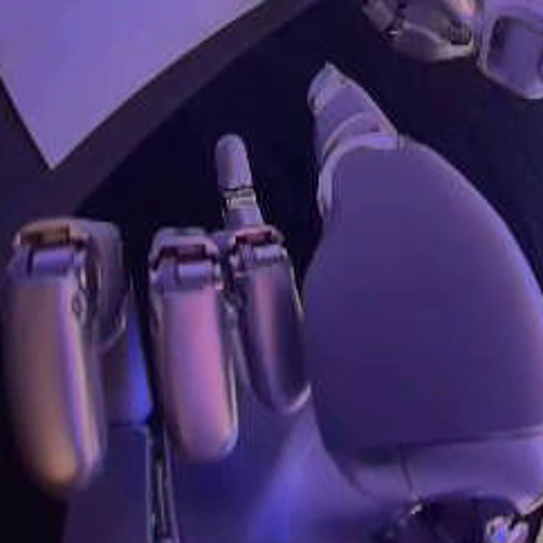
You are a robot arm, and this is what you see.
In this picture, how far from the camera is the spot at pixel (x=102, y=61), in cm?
Close to 16.5 centimetres.
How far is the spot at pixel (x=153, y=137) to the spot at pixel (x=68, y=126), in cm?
Straight line: 15.4 centimetres.
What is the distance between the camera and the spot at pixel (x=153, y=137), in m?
The depth is 0.331 metres.
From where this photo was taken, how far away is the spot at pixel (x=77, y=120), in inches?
7.4 inches from the camera.
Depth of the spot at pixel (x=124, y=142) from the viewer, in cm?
Around 28.4 centimetres.
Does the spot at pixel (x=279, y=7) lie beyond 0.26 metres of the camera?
yep
